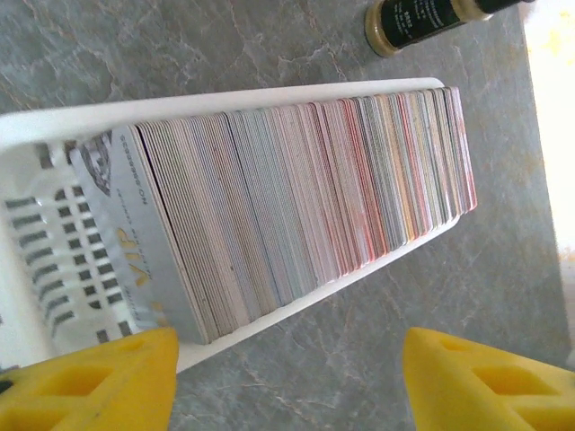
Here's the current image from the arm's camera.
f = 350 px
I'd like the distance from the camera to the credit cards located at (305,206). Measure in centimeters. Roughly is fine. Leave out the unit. 16
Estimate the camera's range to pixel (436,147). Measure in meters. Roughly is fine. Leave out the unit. 0.22
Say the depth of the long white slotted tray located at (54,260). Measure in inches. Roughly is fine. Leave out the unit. 6
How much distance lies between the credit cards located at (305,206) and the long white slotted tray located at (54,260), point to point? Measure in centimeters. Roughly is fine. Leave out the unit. 11
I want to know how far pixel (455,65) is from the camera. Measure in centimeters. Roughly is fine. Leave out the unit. 33
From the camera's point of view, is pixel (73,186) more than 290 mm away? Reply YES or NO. NO
